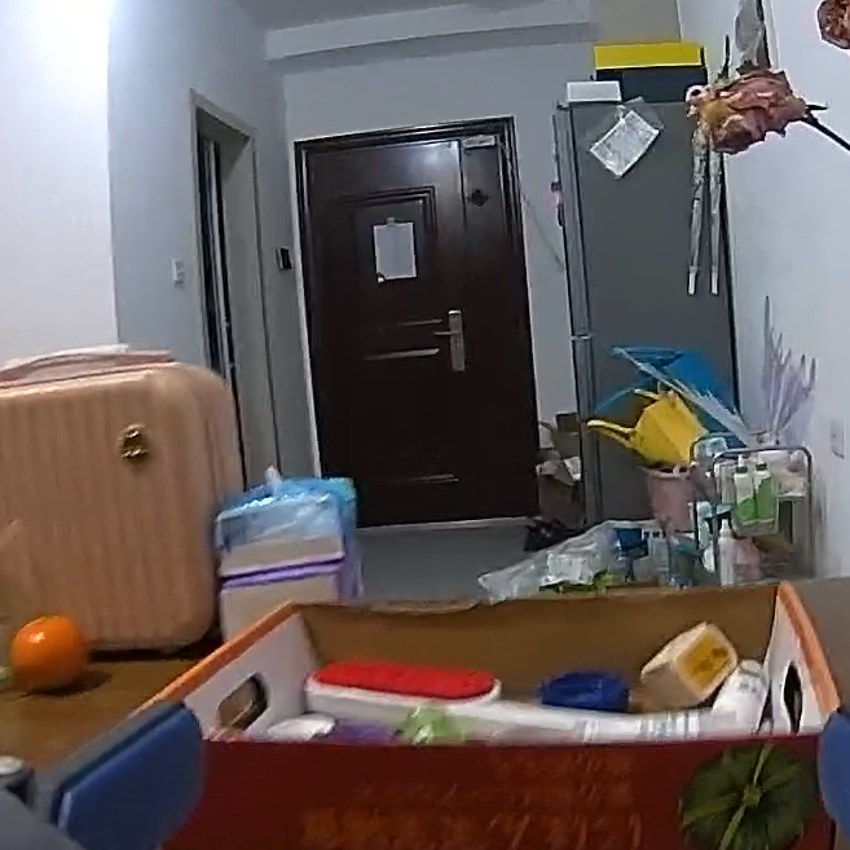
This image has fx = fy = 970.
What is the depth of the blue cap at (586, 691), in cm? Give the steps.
Actual size ≈ 5.7 cm
Edge pixels: (537, 691), (629, 691)
Size in pixels = 629 − 537 = 92 px
Distance = focal length × actual size / size in pixels = 970 × 5.7 / 92 = 60.1 cm
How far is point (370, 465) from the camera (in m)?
5.13
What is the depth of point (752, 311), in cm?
292.6
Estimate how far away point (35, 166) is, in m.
2.78
